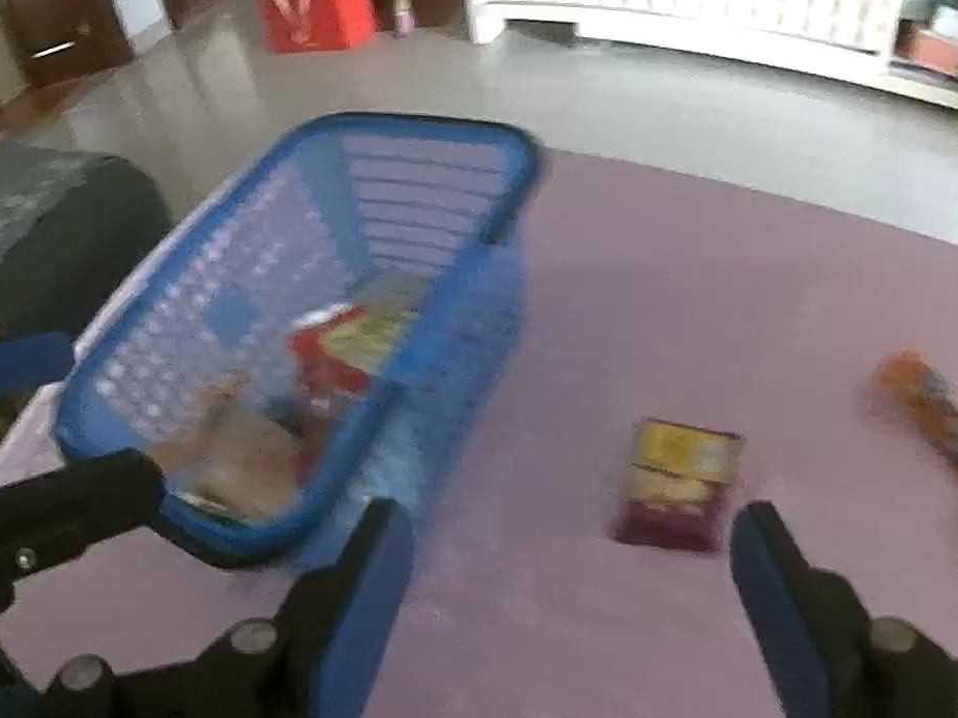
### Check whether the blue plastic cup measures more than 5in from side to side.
Blue plastic cup not found

### Quick one: depth of the basket at x=455, y=307, in inches?
10.3

### Find an orange packet and give the pixel.
x=931, y=415

